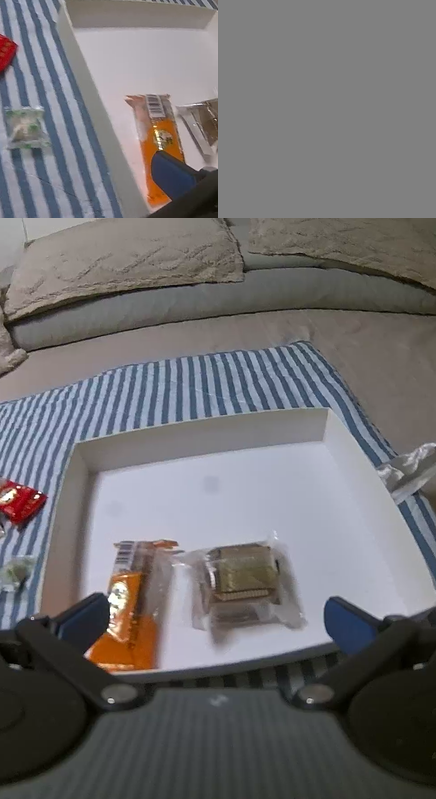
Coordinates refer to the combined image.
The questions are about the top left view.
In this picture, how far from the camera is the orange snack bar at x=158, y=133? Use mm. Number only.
295
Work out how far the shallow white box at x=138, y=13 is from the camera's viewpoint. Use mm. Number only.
407
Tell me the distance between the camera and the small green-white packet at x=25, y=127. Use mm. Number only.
254
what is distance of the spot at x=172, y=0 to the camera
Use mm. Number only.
512
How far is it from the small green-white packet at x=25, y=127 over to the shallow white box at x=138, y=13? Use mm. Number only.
261
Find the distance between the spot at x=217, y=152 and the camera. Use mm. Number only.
354
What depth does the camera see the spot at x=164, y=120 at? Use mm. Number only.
304
